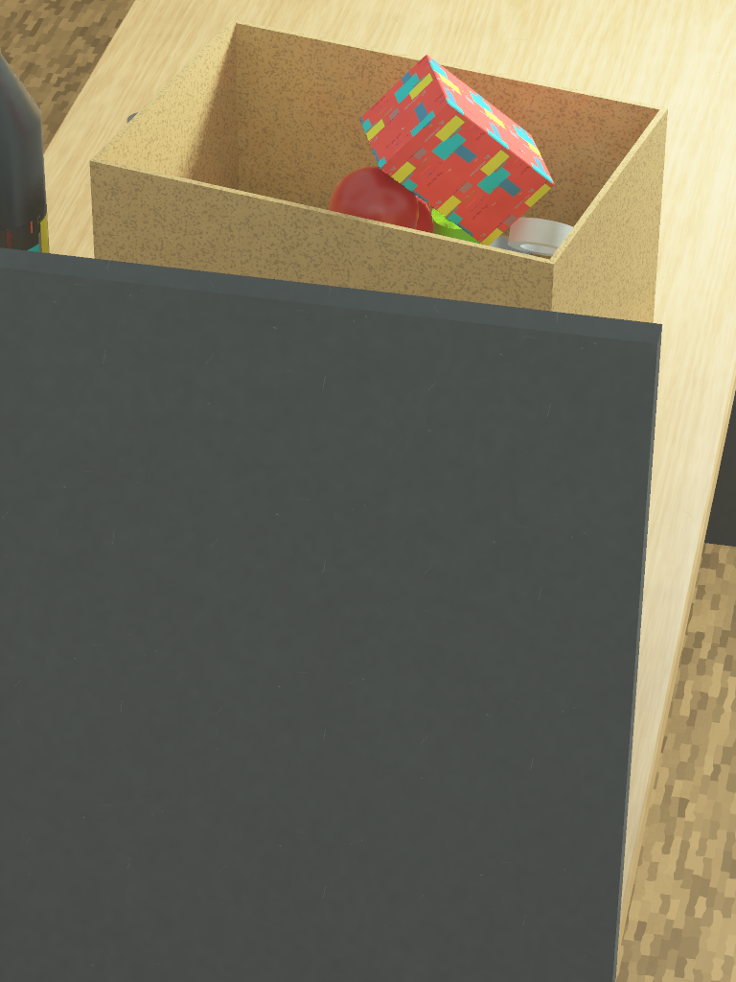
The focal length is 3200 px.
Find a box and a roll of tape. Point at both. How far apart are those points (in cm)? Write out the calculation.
Box: at (456, 151), depth ≈ 242.9 cm
Roll of tape: at (538, 235), depth ≈ 248.5 cm
Offset in the image plane ≈ 8.8 cm
Depth offset = 248.5 − 242.9 = 5.6 cm
Straight-line distance = √(offset in the image plane² + depth offset²) = √(8.8² + 5.6²) = 10.4 cm
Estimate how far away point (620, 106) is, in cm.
254.1
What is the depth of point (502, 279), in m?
2.360
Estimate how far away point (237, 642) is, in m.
1.836
